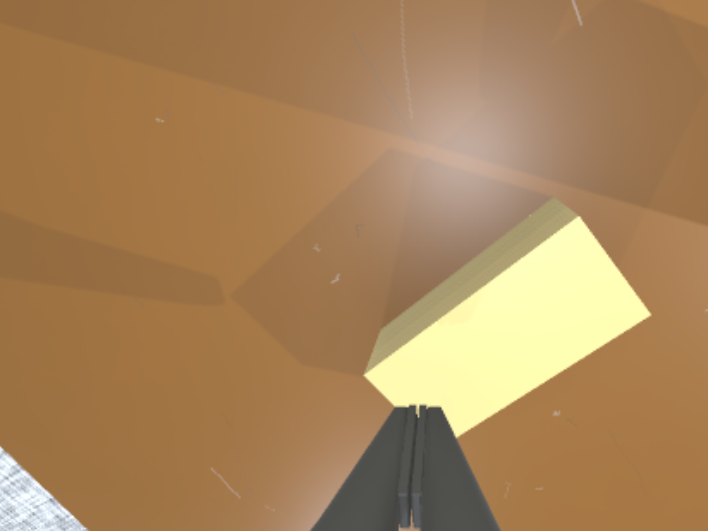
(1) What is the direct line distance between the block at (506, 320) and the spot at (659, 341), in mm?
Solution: The distance is about 80mm.
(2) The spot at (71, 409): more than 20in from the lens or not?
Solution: no
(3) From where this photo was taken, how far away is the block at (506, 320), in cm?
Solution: Estimated at 13.0cm.
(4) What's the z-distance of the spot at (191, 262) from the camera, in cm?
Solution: It's 19.1cm away.
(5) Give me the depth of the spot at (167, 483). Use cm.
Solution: Depth: 23.7cm.
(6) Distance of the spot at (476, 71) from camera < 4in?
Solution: no
